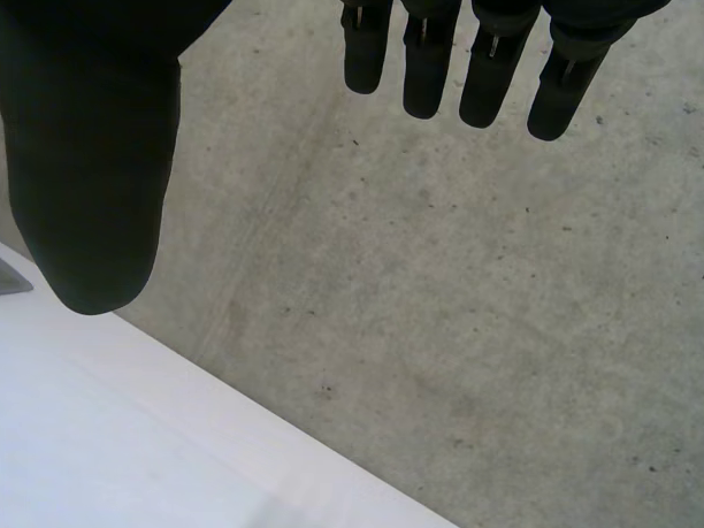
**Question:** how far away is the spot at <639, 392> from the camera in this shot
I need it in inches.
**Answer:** 23.9 in.

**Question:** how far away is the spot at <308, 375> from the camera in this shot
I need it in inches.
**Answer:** 27.3 in.

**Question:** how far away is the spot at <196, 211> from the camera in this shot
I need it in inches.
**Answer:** 28.6 in.

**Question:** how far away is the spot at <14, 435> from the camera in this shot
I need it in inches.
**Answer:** 16.2 in.

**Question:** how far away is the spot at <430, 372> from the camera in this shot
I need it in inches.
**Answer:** 25.9 in.

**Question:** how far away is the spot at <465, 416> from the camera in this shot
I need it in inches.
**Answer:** 25.6 in.

